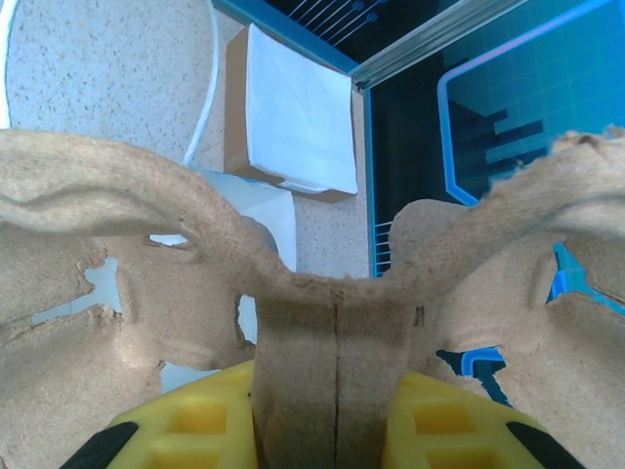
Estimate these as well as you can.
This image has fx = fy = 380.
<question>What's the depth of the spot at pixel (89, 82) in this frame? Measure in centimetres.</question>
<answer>I'd estimate 41 cm.</answer>
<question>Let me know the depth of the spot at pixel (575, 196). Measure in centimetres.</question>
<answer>Roughly 6 cm from the viewpoint.</answer>
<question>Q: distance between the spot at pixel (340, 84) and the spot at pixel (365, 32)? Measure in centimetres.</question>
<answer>Around 16 cm.</answer>
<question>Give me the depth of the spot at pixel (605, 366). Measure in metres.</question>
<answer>It's about 0.10 m away.</answer>
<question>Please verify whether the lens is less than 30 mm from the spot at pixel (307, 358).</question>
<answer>no</answer>
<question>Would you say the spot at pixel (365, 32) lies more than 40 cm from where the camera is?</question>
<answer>yes</answer>
